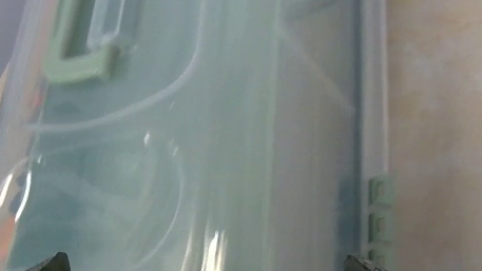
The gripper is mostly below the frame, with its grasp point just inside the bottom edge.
What's the fingertip-to-target distance if the target is the green handle?
A. 10.3 cm B. 14.6 cm
B.
sideways move needed to align with the translucent lid? Report lengths in cm.
left: 1.3 cm
How far is the translucent lid in front of your fingers, counting only the direction they point?
A. 2.6 cm B. 4.9 cm C. 17.5 cm D. 9.3 cm
B.
